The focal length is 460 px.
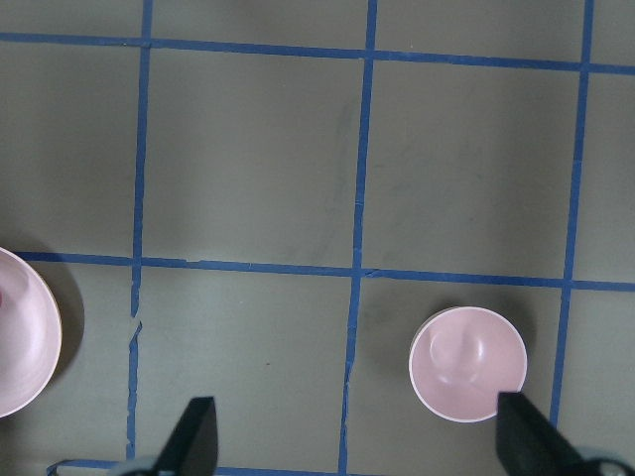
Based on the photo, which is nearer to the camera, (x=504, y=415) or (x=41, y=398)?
(x=504, y=415)

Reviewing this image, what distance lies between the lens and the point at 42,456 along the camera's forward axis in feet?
1.717

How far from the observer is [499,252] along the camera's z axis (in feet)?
1.681

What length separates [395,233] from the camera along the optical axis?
1.676ft

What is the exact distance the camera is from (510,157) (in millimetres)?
506

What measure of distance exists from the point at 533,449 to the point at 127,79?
517 millimetres

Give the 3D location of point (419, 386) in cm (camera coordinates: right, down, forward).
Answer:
(10.7, 15.7, 49.3)

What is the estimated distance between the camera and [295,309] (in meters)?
0.515

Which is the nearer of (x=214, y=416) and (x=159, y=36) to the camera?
(x=214, y=416)

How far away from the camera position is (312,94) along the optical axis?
502 mm

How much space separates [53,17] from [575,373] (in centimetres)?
70.1

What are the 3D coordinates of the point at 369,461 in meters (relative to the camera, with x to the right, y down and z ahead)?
(0.058, 0.254, 0.525)

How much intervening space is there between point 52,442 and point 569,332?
60.0 centimetres

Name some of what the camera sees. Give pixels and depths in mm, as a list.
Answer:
- empty pink bowl [466,363]: 518 mm

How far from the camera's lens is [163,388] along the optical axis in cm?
52.0

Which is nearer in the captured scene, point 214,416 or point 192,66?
point 214,416

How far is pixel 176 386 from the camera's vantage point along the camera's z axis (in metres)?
0.519

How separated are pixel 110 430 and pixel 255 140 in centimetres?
36.7
